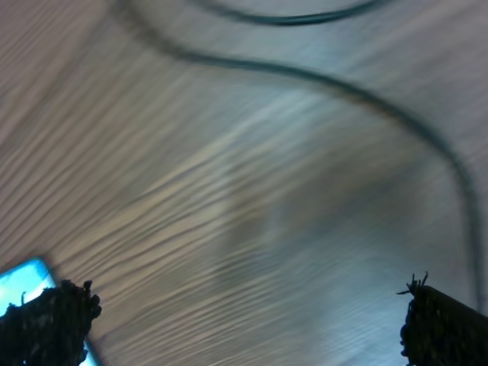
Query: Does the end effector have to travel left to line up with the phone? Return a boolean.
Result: True
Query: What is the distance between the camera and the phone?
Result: Somewhere near 25.1cm.
